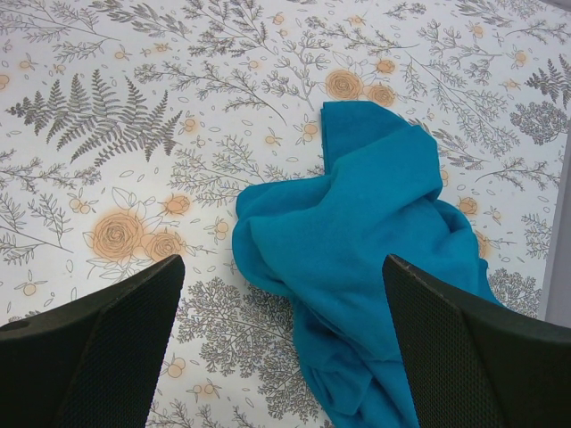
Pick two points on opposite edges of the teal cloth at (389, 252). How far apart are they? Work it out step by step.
Actual span ≈ 14.3 cm
Edges: (293, 311), (458, 212)
Span in pixels = √((458 - 293)² + (311 - 212)²) = 192 px
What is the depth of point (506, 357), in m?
0.07
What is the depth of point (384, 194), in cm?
22.2
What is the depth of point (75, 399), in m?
0.07
